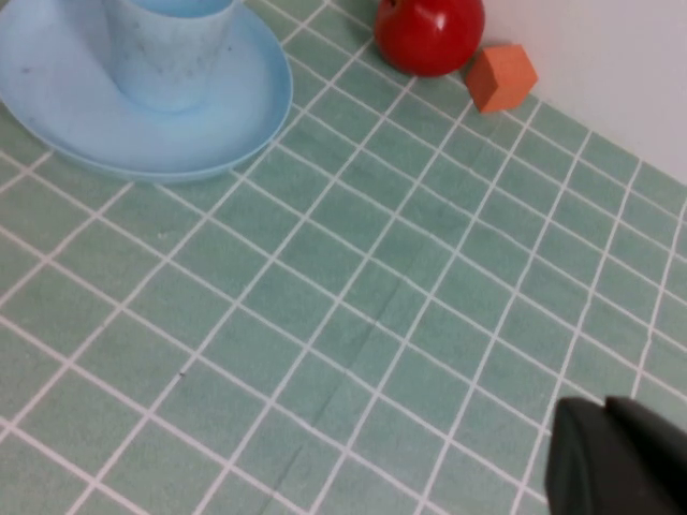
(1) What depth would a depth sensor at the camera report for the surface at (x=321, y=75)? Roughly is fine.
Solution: 50 cm or so.
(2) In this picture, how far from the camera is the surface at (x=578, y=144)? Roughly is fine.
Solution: 55 cm, roughly.
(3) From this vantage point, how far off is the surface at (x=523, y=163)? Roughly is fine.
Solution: Its depth is about 52 cm.
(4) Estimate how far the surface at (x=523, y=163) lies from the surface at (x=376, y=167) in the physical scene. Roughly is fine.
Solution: Straight line: 13 cm.
